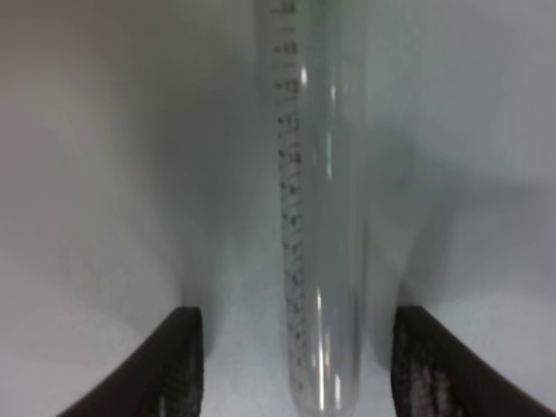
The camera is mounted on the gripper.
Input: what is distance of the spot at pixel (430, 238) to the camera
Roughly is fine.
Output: 109mm
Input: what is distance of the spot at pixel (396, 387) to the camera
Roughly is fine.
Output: 115mm
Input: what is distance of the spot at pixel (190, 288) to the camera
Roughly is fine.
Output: 115mm
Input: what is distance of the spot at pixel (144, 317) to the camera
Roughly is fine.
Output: 118mm
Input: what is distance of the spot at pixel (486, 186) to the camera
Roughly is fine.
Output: 105mm
